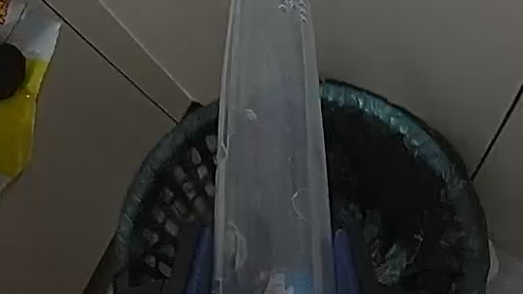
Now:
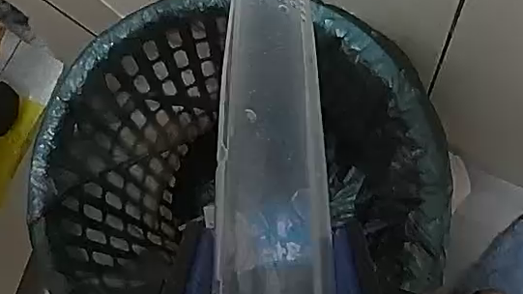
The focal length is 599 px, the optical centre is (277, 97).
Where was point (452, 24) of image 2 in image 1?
[495, 136]
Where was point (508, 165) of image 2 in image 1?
out of view
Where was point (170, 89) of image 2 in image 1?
hidden
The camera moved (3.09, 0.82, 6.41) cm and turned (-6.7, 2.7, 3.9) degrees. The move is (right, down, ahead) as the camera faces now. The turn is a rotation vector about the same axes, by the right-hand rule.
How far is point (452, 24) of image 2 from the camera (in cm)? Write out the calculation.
Match in image 1: (495, 136)
Lens distortion: too large to triangulate
Estimated depth ≈ 31.9 cm
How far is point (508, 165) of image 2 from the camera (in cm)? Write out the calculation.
Match in image 1: out of view, so can't triangulate
Estimated depth ≈ 58.2 cm
